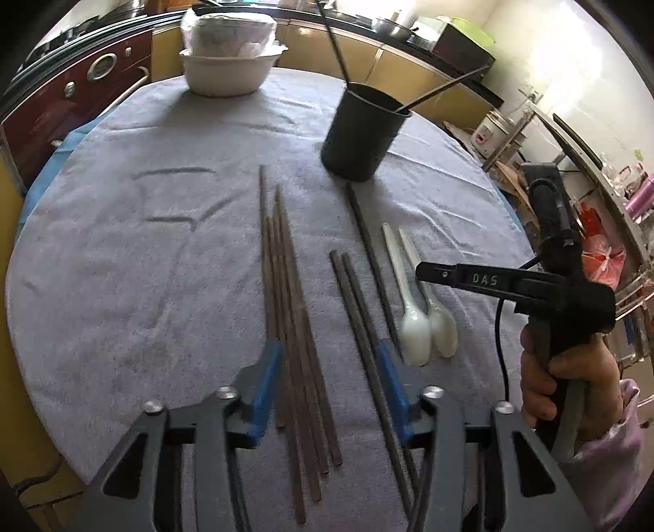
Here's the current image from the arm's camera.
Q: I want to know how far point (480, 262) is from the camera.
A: 30.3cm
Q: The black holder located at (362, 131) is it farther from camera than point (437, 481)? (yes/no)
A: yes
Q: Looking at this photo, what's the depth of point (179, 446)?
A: 6.0cm
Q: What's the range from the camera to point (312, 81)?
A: 45.4cm
